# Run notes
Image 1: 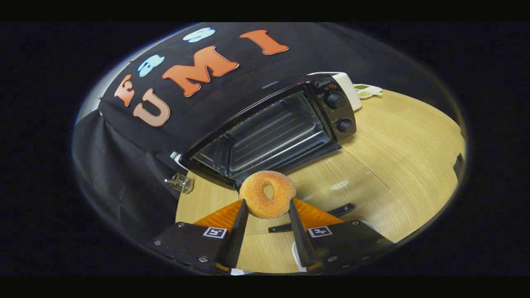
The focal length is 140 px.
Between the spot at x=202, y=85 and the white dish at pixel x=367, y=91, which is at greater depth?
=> The spot at x=202, y=85.
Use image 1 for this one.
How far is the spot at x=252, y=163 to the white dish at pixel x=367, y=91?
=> 51.8 centimetres.
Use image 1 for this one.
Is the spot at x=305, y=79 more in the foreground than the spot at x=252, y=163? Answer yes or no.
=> Yes.
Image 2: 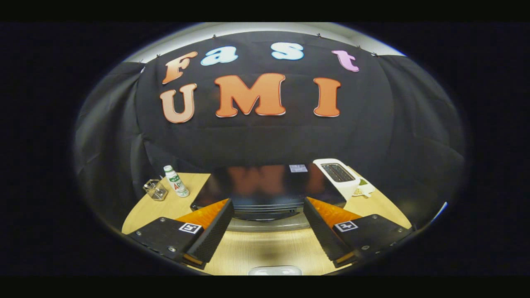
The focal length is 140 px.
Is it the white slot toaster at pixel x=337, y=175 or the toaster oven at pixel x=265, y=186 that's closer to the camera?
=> The toaster oven.
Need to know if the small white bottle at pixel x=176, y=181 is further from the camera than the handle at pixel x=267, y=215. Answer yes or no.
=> Yes.
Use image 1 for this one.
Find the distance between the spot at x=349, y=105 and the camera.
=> 21.6 centimetres.
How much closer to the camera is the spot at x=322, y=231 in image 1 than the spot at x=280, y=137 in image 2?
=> 64.4 centimetres.
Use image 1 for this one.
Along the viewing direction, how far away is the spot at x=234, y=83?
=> 59.2 centimetres.
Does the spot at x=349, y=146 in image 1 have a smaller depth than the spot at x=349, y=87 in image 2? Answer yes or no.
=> Yes.
